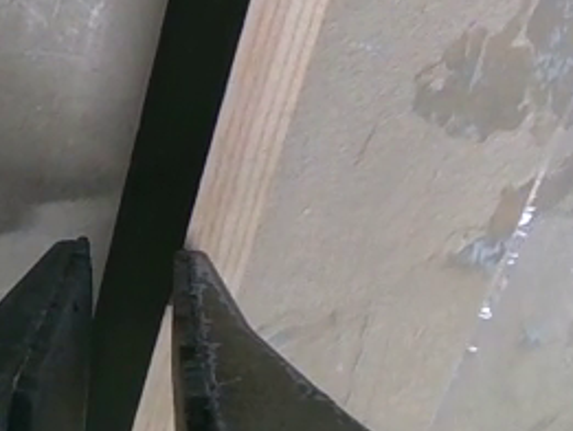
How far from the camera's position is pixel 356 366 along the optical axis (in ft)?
0.765

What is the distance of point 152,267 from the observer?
166 millimetres

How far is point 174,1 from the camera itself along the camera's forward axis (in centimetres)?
14.4

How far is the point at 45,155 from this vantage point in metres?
0.148

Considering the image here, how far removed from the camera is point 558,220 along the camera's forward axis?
0.248m

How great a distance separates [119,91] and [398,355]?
0.118 metres

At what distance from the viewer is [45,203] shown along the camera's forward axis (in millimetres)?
153

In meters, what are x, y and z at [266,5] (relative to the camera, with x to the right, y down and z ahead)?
(-0.003, -0.033, 0.147)

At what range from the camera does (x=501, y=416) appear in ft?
0.957

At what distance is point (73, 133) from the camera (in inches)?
5.84

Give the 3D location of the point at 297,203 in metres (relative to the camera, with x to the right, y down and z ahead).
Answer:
(0.002, -0.003, 0.188)

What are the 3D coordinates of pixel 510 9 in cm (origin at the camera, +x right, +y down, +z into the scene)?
(4.5, -4.2, 19.2)

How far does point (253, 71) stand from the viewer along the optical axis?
15.3 cm
